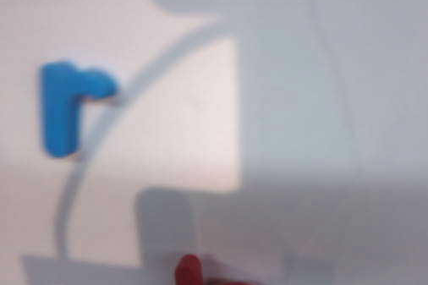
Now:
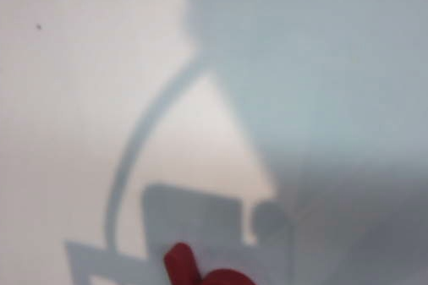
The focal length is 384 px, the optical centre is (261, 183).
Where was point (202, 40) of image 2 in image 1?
out of view
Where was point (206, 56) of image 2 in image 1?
out of view
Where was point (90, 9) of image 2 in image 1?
out of view
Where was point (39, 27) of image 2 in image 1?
out of view
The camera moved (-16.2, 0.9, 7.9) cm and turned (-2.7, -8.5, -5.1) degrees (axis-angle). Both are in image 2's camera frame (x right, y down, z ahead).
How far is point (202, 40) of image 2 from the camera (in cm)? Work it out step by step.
Same point in image 1: out of view, so can't triangulate
Depth by eye ≈ 7.6 cm
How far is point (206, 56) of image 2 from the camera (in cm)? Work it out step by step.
Same point in image 1: out of view, so can't triangulate
Depth by eye ≈ 7.7 cm
